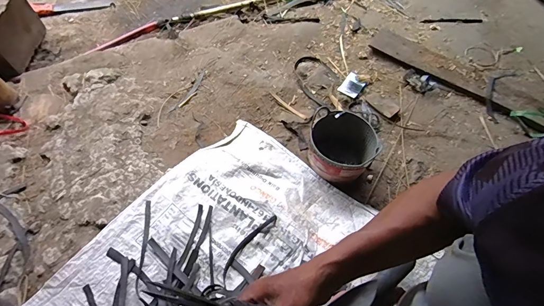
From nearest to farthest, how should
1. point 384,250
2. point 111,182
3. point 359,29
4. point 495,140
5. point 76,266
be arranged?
point 384,250
point 76,266
point 111,182
point 495,140
point 359,29

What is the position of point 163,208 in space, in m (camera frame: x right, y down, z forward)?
(-0.233, 0.118, 0.699)

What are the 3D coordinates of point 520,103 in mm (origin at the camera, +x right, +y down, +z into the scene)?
(665, -132, 873)

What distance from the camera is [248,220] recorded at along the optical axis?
2.246ft

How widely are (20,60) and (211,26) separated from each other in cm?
57.9

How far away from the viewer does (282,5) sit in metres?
1.147

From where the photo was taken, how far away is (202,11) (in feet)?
3.662

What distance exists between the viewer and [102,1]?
1190 mm

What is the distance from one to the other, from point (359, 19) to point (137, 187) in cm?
84.9

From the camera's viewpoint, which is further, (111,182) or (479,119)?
(479,119)

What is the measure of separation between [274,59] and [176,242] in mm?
590

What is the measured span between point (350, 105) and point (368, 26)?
12.87 inches

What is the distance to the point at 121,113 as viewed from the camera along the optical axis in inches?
32.15

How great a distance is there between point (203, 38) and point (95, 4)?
0.502 meters

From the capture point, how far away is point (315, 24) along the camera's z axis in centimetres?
105.6

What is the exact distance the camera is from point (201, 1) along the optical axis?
1196 mm

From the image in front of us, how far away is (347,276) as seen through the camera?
409 millimetres

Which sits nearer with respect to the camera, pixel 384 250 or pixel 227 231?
pixel 384 250

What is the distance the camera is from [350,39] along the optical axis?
1.018 meters

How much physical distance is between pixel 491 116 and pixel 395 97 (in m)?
0.253

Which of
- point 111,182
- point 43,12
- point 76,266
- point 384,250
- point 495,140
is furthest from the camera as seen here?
point 43,12

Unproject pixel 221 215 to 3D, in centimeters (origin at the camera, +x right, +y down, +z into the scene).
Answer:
(-10.6, 13.2, 69.5)

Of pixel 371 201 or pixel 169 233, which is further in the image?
pixel 371 201
